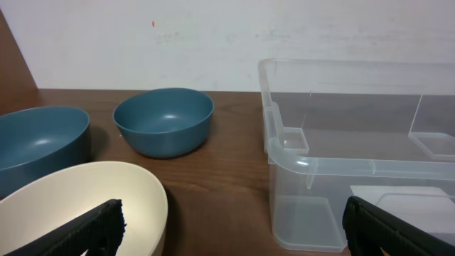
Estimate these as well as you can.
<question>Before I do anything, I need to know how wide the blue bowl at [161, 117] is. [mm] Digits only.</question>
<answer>149</answer>
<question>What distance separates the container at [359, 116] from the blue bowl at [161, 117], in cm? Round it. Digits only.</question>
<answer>38</answer>
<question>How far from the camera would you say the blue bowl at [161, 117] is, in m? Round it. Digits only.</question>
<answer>0.47</answer>
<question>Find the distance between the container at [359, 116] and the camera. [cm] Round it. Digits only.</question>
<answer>42</answer>
